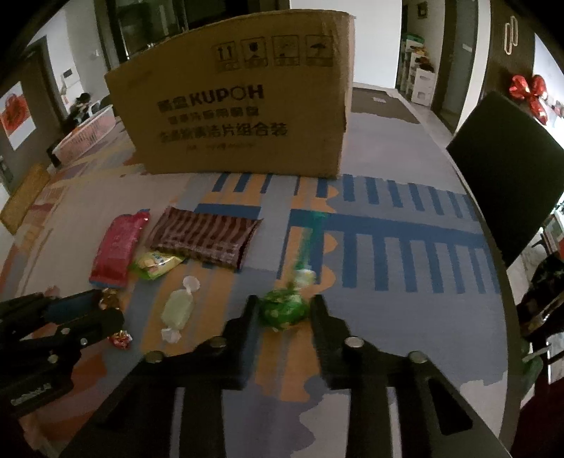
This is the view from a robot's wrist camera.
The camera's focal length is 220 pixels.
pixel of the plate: Not in view
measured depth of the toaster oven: Not in this picture
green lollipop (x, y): (x=284, y=310)
